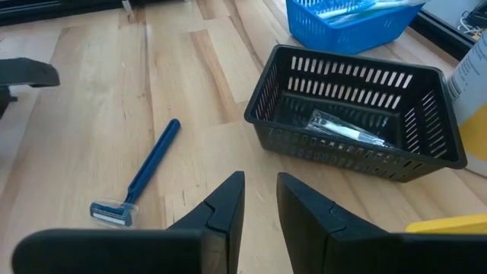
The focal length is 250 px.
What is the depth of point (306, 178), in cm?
22.0
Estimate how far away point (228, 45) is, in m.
0.36
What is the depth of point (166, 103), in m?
0.28
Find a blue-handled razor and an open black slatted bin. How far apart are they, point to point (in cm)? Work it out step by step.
Blue-handled razor: at (141, 175), depth ≈ 22.0 cm
Open black slatted bin: at (357, 114), depth ≈ 26.0 cm
Difference in the image plane ≈ 21.9 cm
Depth difference = 26.0 − 22.0 = 4.0 cm
Total distance = √(difference in the image plane² + depth difference²) = √(21.9² + 4.0²) = 22.3 cm
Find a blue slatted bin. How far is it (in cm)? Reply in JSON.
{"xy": [351, 25], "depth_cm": 28.1}
